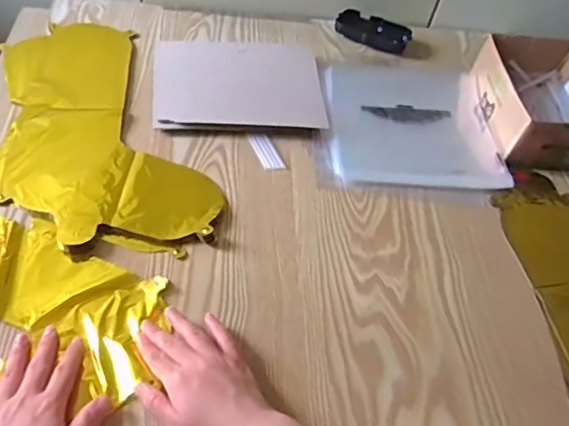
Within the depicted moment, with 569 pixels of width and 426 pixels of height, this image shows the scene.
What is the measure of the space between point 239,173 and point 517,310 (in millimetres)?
333

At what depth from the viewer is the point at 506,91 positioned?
2.400 feet

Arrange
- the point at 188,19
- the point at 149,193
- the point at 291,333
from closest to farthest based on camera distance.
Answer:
the point at 291,333 → the point at 149,193 → the point at 188,19

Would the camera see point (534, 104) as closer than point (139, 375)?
No

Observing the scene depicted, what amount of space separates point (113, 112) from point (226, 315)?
0.323 meters

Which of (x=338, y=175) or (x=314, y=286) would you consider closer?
(x=314, y=286)

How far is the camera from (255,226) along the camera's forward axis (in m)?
0.595

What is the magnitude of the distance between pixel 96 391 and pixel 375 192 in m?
0.392

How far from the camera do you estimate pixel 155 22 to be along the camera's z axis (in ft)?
2.723

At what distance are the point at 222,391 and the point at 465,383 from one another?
0.237 meters

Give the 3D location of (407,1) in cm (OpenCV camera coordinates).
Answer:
(18.9, -33.5, 92.1)

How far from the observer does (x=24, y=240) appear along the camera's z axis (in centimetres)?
52.6

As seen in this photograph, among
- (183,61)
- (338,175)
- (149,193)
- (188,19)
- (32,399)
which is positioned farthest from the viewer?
(188,19)

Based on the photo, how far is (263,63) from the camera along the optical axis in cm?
78.9

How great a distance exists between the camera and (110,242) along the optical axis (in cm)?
54.3

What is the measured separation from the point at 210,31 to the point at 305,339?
534 mm

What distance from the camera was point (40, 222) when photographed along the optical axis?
546 millimetres

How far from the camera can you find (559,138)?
0.704m

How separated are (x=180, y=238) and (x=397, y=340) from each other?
24.0cm

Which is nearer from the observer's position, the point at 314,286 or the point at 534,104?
the point at 314,286

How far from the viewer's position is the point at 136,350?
46.7cm

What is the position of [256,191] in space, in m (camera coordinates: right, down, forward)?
(-0.036, -0.023, 0.631)

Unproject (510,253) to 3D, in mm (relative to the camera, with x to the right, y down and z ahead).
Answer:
(243, 48, 631)
